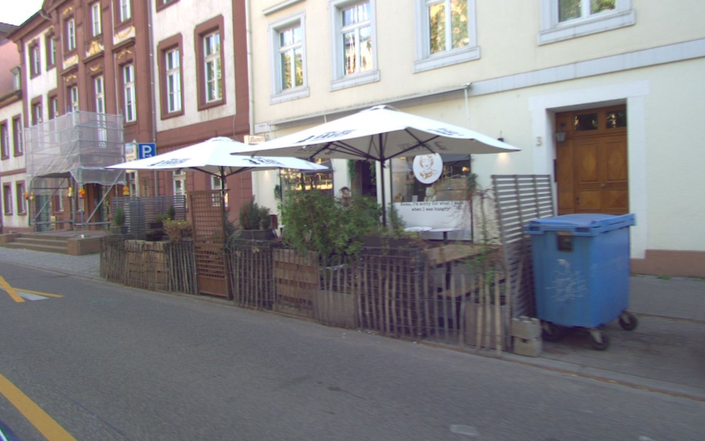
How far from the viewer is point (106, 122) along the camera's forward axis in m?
20.0

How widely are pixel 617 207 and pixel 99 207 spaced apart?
17.1 metres

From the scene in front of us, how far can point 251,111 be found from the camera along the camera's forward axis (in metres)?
13.9

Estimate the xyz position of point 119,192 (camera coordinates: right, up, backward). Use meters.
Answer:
(-9.46, 1.13, -19.24)

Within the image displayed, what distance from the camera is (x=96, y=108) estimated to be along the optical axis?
67.9 ft

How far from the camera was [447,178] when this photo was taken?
10313 millimetres

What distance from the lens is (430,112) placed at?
1012 centimetres

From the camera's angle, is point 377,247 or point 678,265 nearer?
point 377,247

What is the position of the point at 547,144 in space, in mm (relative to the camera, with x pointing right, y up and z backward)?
(3666, 1390, -8544)

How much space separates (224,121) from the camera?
48.8 ft

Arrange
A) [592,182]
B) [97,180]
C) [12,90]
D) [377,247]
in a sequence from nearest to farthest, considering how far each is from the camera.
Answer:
[377,247]
[592,182]
[97,180]
[12,90]

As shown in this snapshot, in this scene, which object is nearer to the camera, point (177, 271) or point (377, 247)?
point (377, 247)

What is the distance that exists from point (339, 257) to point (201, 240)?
3.36m

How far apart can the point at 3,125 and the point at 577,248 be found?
34.5 meters

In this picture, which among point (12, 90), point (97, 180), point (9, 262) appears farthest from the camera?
point (12, 90)

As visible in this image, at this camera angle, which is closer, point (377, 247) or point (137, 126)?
point (377, 247)

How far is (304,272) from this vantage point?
21.8 ft

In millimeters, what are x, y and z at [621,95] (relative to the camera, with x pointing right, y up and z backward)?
(4593, 2062, -7670)

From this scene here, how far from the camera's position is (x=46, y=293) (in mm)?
9681

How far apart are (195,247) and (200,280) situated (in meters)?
0.57

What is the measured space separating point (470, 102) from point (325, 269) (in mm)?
5394

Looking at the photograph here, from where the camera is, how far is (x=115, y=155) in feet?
61.5

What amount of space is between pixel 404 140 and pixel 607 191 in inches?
155
